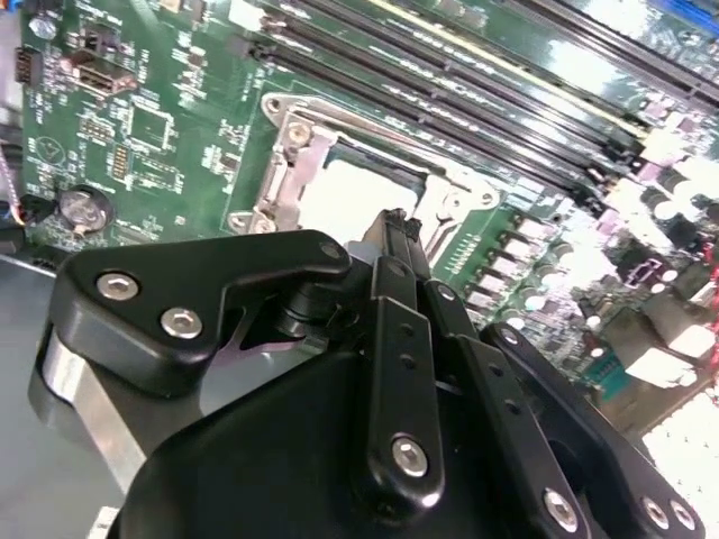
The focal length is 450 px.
<question>How distant is point x=179, y=317 from point x=106, y=318 in mm? Just the number.</question>
<answer>11</answer>
<question>What's the straight distance from point x=26, y=28 over to point x=703, y=407 in mm? Just the number.</question>
<answer>308</answer>
<question>Measure point x=100, y=130 to point x=600, y=109, straight line. (in mm) Just the number.</question>
<answer>198</answer>
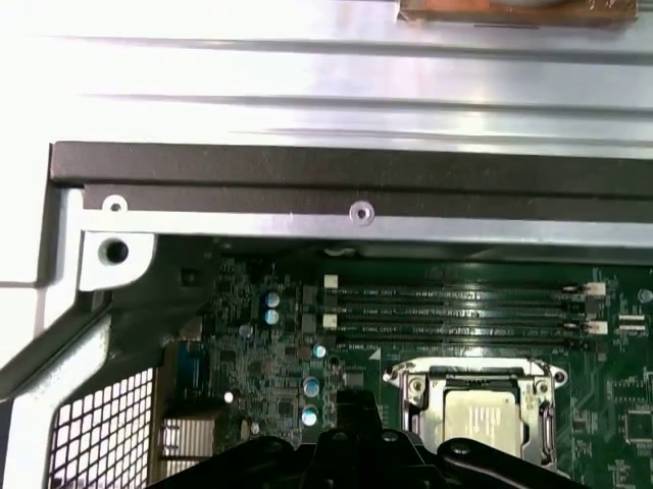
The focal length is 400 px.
<question>How distant is point x=157, y=280 from point x=622, y=91 in mm? Just the number.</question>
<answer>314</answer>
<question>What's the straight distance from point x=200, y=270 over to point x=128, y=389 in mm? Just the number.</question>
<answer>57</answer>
<question>Measure point x=159, y=28 to point x=407, y=145, straight line. (in mm) Just the number.</question>
<answer>180</answer>
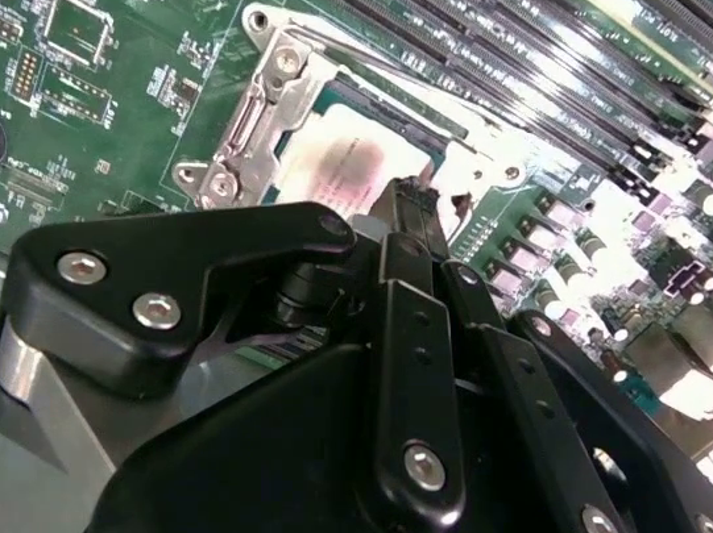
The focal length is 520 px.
<question>How distant is point x=642, y=516 from point x=114, y=308 in mm? Just the number.</question>
<answer>90</answer>
<question>What's the straight distance from point x=61, y=94 over to point x=576, y=374 in mm? Just the number.</question>
<answer>166</answer>
<question>Measure point x=560, y=509 to point x=560, y=402, straight line. (in mm) Just the number.</question>
<answer>24</answer>
